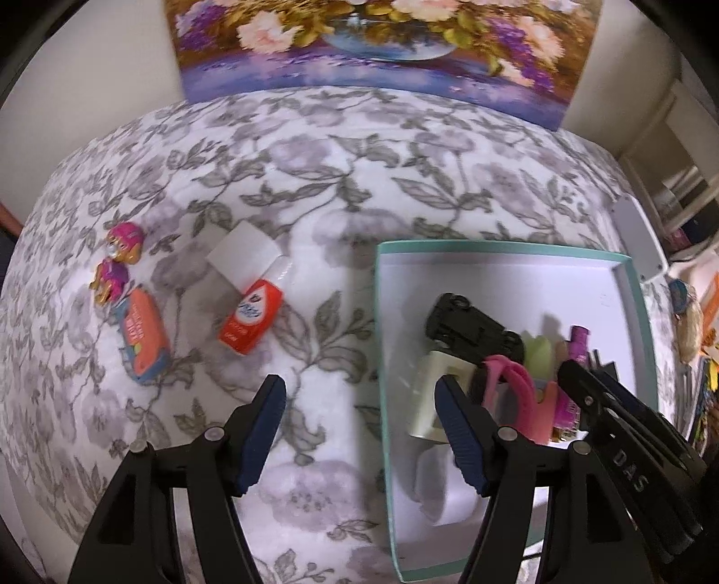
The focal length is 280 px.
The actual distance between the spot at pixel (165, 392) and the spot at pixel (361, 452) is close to 15.4 cm.
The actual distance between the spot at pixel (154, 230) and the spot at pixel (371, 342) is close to 23.4 cm.
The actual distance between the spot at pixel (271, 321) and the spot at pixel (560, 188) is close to 33.5 cm.
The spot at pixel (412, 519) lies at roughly 14.6 cm from the camera.
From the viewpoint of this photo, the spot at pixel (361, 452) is 16.3 cm away.
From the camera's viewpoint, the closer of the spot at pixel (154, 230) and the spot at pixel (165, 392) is the spot at pixel (165, 392).
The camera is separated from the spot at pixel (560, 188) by 23.7 cm.
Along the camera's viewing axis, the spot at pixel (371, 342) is 18.5 cm out.
